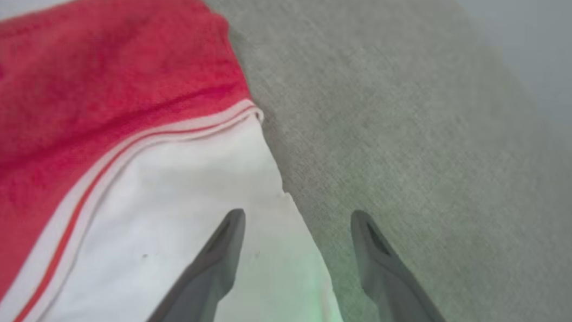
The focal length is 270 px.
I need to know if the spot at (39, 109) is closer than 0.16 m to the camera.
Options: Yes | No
Yes

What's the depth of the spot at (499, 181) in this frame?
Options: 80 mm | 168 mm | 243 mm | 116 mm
168 mm

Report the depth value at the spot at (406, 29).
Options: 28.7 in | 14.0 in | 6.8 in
6.8 in

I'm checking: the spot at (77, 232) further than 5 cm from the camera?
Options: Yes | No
Yes

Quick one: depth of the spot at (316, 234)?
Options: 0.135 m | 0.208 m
0.135 m

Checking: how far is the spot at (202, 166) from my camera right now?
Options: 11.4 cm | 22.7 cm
11.4 cm

